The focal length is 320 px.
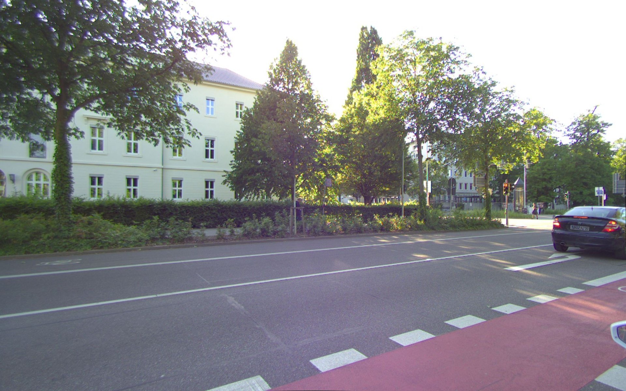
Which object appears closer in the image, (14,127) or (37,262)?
(37,262)

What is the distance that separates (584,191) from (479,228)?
50.9 metres

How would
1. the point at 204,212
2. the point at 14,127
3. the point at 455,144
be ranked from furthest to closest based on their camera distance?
the point at 455,144, the point at 204,212, the point at 14,127

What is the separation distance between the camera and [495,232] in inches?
612

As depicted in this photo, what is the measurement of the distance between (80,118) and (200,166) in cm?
1025

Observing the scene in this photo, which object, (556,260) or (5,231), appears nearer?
(556,260)

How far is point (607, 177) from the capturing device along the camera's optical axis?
170 feet

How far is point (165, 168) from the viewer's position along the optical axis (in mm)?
30581

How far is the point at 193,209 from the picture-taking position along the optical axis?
17.5m

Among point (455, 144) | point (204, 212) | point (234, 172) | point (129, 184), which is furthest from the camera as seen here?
point (129, 184)

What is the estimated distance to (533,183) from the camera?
179ft

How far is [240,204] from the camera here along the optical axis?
18953mm

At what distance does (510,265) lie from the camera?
289 inches

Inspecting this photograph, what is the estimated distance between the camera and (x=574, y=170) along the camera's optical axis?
52561mm

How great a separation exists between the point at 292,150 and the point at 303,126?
3.83 feet

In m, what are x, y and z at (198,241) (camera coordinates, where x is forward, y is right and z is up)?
(11.68, -4.27, -1.52)

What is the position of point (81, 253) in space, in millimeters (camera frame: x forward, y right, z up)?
(9254, -6726, -1548)

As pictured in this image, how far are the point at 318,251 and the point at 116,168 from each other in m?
26.0

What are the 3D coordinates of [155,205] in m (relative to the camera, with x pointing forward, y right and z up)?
(16.47, -8.21, -0.39)

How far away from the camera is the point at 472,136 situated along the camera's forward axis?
2037 centimetres

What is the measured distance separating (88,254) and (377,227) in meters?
12.7

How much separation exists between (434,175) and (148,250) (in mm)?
59828

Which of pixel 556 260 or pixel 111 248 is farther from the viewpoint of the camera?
pixel 111 248
